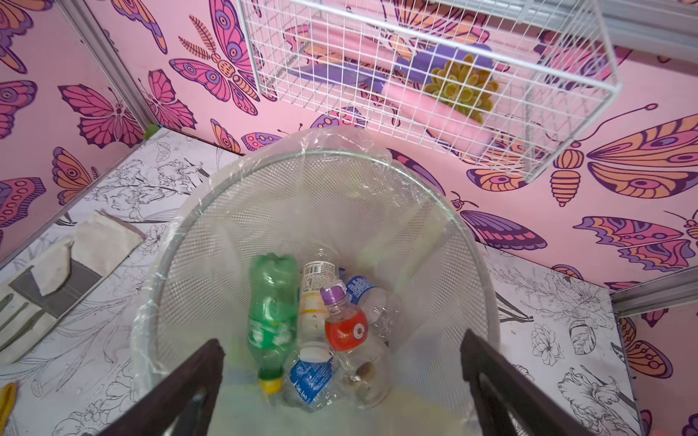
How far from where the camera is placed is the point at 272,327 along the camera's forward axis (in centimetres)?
30.1

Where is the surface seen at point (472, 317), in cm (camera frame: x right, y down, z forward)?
(10.6, 7.9, 20.0)

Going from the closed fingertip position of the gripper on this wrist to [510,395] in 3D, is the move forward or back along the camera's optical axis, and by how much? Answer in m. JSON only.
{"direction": "back", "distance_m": 0.025}

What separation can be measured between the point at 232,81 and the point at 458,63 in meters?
0.44

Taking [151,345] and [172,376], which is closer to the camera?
[172,376]

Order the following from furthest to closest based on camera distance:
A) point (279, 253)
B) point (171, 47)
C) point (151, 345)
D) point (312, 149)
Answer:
point (171, 47)
point (279, 253)
point (312, 149)
point (151, 345)

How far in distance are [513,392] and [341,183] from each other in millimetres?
244

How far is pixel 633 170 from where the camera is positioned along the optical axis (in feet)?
1.13

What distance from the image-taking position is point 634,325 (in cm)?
50.0

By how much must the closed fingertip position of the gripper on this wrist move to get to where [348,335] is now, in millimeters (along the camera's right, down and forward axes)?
(6, 86, 201)

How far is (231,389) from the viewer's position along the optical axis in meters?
0.22

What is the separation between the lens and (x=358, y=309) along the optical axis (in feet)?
1.05

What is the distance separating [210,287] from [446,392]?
22.1 centimetres

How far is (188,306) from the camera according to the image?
20.3 cm

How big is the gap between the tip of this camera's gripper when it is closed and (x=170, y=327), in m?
0.15

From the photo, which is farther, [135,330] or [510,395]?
[135,330]

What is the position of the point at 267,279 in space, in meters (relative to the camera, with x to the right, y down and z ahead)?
(-0.093, 0.076, 0.305)

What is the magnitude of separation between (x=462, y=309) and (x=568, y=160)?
0.32 m

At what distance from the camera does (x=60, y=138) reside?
526 millimetres

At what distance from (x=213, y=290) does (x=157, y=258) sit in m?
0.07

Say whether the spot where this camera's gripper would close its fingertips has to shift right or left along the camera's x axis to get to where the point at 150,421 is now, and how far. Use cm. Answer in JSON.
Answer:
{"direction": "left", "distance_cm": 4.9}

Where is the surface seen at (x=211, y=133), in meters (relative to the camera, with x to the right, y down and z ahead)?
(-0.340, -0.194, 0.637)

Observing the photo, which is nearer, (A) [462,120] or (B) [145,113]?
(A) [462,120]

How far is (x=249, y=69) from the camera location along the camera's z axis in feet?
1.50

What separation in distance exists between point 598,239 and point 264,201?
57.7 centimetres

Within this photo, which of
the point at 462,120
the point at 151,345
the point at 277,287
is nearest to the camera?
the point at 151,345

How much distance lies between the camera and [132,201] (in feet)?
1.76
